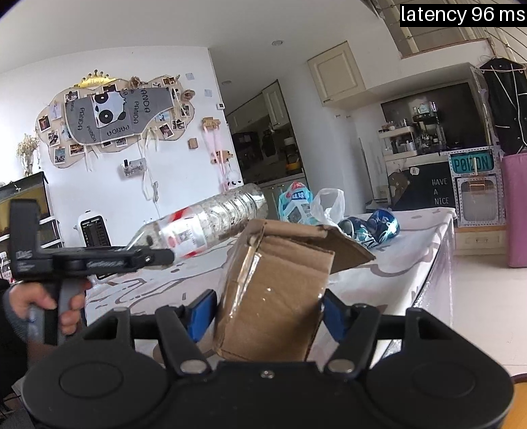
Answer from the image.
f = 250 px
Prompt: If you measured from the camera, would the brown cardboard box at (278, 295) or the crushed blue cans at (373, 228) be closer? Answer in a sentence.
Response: From the camera's viewpoint, the closer of the brown cardboard box at (278, 295) and the crushed blue cans at (373, 228) is the brown cardboard box.

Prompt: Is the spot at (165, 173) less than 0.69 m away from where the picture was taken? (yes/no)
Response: No

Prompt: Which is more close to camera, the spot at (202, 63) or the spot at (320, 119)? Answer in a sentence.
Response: Comparing how far the spot at (202, 63) and the spot at (320, 119) are from the camera, the nearer is the spot at (202, 63).

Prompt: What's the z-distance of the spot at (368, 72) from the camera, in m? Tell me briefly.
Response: The spot at (368, 72) sits 1.8 m from the camera.

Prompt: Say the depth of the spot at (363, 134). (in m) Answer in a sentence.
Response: The distance from the camera to the spot at (363, 134) is 2.5 m.

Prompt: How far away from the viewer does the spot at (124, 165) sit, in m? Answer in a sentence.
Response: The spot at (124, 165) lies at roughly 1.2 m from the camera.

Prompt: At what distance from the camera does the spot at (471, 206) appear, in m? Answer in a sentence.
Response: The camera sees the spot at (471, 206) at a depth of 1.4 m.

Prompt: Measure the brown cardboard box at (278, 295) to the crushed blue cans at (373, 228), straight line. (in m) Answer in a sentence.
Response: The distance from the brown cardboard box at (278, 295) to the crushed blue cans at (373, 228) is 0.4 m.

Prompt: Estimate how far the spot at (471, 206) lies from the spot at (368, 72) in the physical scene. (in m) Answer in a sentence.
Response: A string stretched from the spot at (368, 72) to the spot at (471, 206) would measure 1.4 m.

